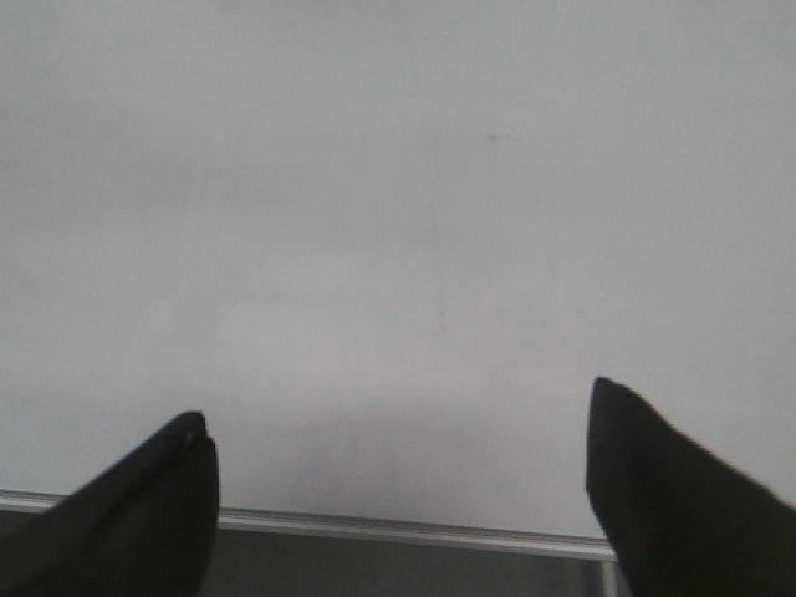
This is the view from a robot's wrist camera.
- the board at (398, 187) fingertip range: 182 millimetres
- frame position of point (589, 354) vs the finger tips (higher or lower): higher
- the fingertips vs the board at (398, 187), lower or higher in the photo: lower
